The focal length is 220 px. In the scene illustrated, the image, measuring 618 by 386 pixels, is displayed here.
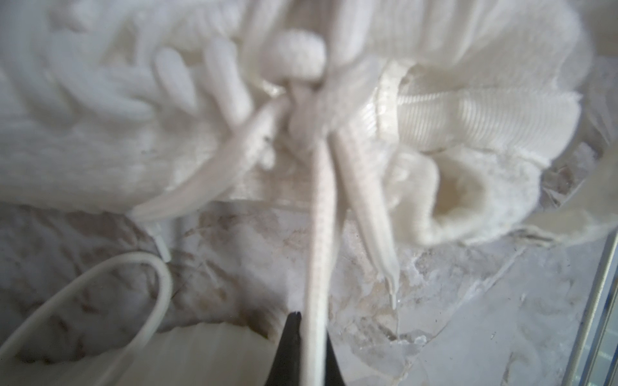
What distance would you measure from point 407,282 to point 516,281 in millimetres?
81

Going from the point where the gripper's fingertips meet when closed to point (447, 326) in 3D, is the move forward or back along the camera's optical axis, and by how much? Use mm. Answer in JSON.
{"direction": "forward", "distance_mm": 40}

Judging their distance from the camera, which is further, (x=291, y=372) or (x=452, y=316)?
(x=452, y=316)

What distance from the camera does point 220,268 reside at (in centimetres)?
10.3

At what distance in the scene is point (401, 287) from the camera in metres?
0.12

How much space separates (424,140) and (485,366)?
16.9cm

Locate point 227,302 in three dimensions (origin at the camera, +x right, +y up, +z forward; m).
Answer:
(-0.038, -0.047, 0.106)

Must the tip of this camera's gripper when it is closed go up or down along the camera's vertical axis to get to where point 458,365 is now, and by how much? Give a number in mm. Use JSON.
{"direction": "down", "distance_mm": 52}

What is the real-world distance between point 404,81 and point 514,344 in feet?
0.62

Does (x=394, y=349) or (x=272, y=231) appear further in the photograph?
(x=394, y=349)

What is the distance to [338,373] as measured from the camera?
63 mm

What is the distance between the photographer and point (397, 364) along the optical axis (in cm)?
13.3

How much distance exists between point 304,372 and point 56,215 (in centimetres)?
11.1

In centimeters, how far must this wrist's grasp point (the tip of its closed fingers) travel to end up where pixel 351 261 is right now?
3.7

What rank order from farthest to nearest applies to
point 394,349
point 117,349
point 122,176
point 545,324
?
point 545,324 > point 394,349 > point 117,349 > point 122,176

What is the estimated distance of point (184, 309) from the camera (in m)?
0.10

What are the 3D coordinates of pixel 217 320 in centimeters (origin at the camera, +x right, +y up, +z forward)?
(-4.3, -5.5, 10.6)

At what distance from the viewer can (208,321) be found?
10.6 centimetres

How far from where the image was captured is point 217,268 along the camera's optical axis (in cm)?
10.3

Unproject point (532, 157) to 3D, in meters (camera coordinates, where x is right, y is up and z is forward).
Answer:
(0.065, 0.012, 0.061)

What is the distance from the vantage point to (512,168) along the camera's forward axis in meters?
0.06

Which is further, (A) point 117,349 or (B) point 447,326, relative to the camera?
(B) point 447,326

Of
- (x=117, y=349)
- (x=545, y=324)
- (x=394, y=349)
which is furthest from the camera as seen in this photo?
(x=545, y=324)

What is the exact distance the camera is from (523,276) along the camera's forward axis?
14.1 cm

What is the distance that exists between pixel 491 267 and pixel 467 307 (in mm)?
27

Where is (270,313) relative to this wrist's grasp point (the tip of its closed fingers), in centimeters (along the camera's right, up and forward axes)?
(-1.8, -0.4, 1.6)
